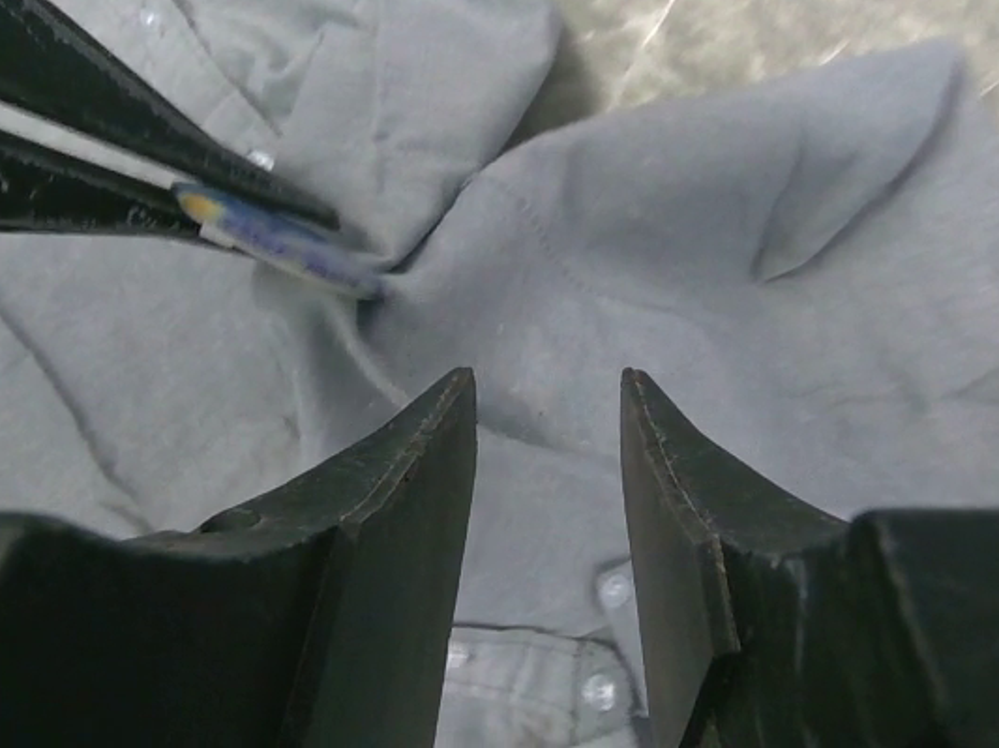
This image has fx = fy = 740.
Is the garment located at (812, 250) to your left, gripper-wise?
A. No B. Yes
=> A
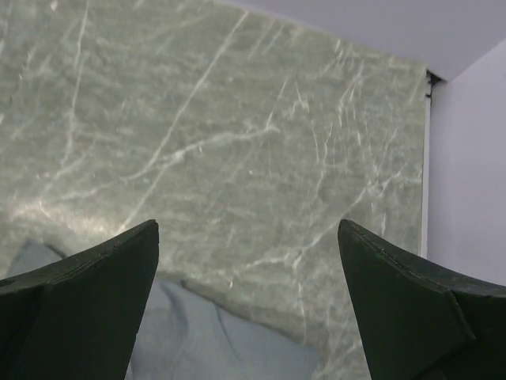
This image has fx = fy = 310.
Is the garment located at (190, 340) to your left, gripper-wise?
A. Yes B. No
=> A
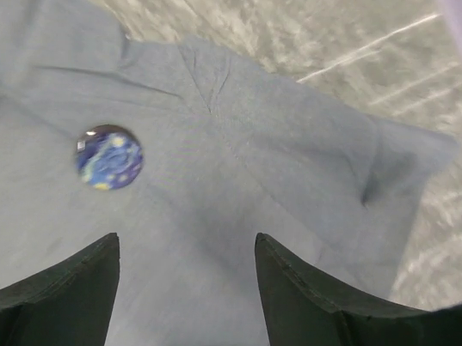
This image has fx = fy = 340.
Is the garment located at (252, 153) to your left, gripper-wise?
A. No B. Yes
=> A
